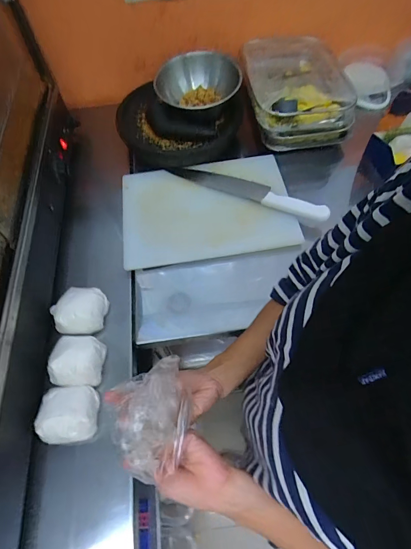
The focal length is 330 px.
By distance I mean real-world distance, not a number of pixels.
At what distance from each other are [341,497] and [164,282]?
0.463 m

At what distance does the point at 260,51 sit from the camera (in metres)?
0.779

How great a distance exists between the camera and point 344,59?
0.852 m

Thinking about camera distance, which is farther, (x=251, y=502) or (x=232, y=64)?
(x=232, y=64)

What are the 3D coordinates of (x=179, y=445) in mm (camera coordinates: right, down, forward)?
(-27, 173, 339)

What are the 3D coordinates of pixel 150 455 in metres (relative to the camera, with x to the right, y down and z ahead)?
(-0.052, 0.168, 0.311)

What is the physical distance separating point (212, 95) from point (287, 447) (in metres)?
0.774

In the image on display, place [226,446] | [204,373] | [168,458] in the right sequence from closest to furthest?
[168,458], [204,373], [226,446]

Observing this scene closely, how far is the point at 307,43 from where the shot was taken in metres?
0.769

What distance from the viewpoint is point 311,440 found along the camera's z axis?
0.890 ft

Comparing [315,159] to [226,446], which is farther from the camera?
[226,446]

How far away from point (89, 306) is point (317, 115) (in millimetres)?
576

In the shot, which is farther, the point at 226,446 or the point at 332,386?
the point at 226,446

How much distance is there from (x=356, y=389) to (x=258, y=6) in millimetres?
815

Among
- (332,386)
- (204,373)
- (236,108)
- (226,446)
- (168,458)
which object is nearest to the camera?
(332,386)

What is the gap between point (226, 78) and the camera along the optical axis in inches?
31.11

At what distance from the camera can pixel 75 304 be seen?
562mm

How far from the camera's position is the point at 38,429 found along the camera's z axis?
18.81 inches

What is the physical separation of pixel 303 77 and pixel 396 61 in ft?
0.791

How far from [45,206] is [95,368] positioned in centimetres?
40.6

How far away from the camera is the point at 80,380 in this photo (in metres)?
0.524

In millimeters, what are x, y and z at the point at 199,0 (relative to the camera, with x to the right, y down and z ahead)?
(-12, -563, 687)

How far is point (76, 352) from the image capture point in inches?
20.63
